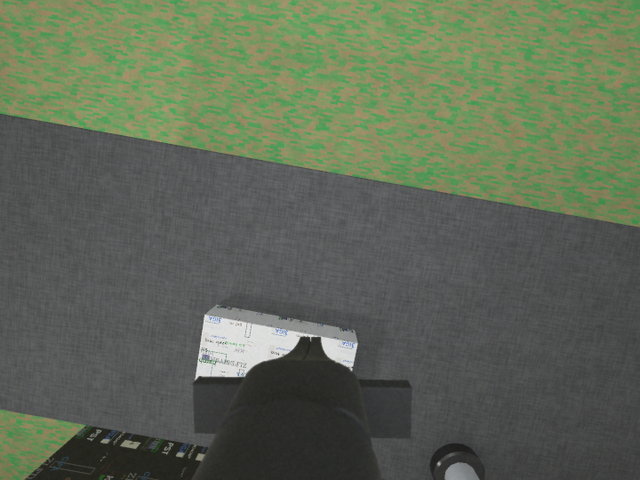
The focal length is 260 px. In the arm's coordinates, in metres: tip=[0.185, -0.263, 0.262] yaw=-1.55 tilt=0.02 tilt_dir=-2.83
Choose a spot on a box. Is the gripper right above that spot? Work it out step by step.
Box: at (261, 340)
Where the gripper would land: (320, 261)
Error right in the image ≈ -0.091 m
Error up in the image ≈ -0.118 m
Image right, in the arm's axes = (cos(yaw), sin(yaw)) = (cos(-1.55), sin(-1.55)) = (0.021, -1.000)
Image up, in the arm's axes = (-sin(yaw), cos(yaw)) = (1.000, 0.021)
Move = error right * image right + error up * image up = -0.091 * (0.021, -1.000) + (-0.118) * (1.000, 0.021) = (-0.120, 0.089) m
Goal = tip + move = (0.185, -0.263) + (-0.120, 0.089) = (0.065, -0.174) m
Distance to move = sqrt((-0.120)^2 + 0.089^2) = 0.149 m
Lined up (within 0.02 m)? 0.149 >= 0.02, so no
